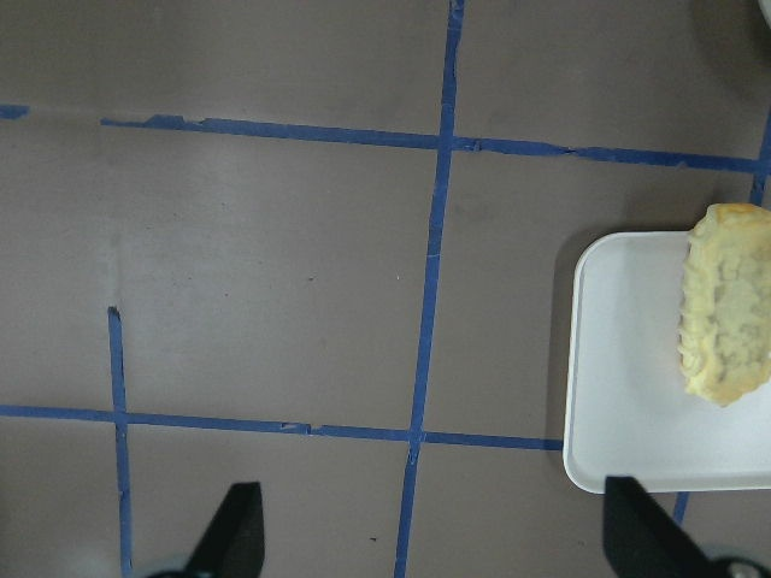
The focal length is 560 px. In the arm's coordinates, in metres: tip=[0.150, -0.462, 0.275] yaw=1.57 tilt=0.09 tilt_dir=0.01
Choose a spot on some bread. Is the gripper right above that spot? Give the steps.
Bread: pixel (724, 348)
Where the gripper would land: (403, 291)
Error right in the picture ~ 0.231 m
Error up in the picture ~ -0.040 m
Picture right, in the arm's axes = (cos(yaw), sin(yaw)) = (cos(1.57), sin(1.57)) = (0.001, 1.000)
Picture up, in the arm's axes = (-sin(yaw), cos(yaw)) = (-1.000, 0.001)
Move = error right * picture right + error up * picture up = 0.231 * (0.001, 1.000) + (-0.040) * (-1.000, 0.001) = (0.040, 0.231) m
New position = tip + move = (0.150, -0.462) + (0.040, 0.231) = (0.190, -0.231) m
Length of the move = sqrt(0.040**2 + 0.231**2) = 0.234 m
Lined up (within 0.02 m)? 0.234 >= 0.02, so no
